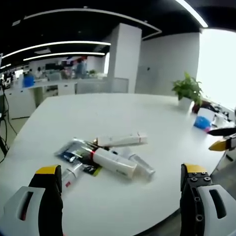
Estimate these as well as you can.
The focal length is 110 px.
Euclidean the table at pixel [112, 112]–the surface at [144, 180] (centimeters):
47.1
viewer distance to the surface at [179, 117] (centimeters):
71.4
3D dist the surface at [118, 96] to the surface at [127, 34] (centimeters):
228.0
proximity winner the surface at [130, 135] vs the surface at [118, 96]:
surface at [130, 135]
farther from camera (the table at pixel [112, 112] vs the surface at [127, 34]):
surface at [127, 34]
